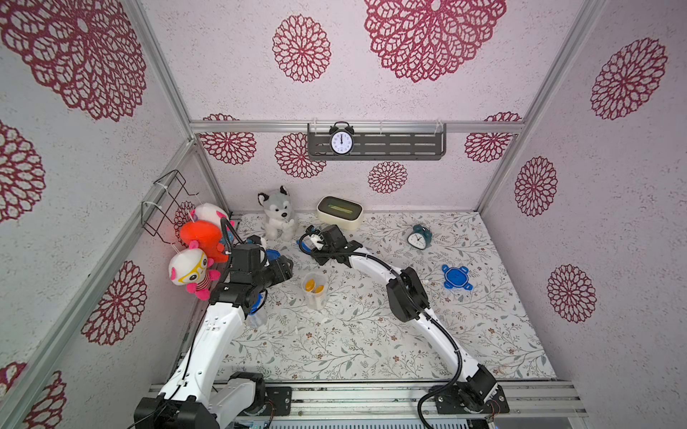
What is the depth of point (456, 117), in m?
0.944
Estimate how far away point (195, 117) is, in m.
0.932
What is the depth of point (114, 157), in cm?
65.4
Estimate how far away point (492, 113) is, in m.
0.938
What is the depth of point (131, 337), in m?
0.716
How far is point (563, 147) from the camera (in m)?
0.823
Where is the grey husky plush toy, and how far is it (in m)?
(281, 222), 1.058 m
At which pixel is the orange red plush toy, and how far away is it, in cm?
(196, 234), 89.8 cm
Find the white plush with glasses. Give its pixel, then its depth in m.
(190, 266), 0.821 m
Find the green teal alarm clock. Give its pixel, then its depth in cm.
(420, 237), 106.8 cm
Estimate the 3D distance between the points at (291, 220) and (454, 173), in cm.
71.8
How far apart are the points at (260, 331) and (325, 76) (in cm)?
85.2
